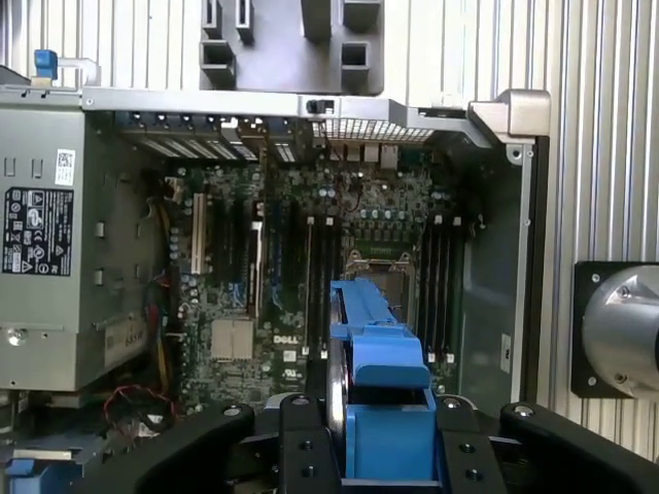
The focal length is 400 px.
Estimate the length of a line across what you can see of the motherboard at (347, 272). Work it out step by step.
True size ≈ 30.8 cm
Edge pixels: (176, 285), (457, 265)
Apparent size = √((457 - 176)² + (285 - 265)²) = 282 px
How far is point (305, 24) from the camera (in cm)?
42.8
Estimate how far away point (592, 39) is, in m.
0.462
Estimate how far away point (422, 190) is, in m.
0.440
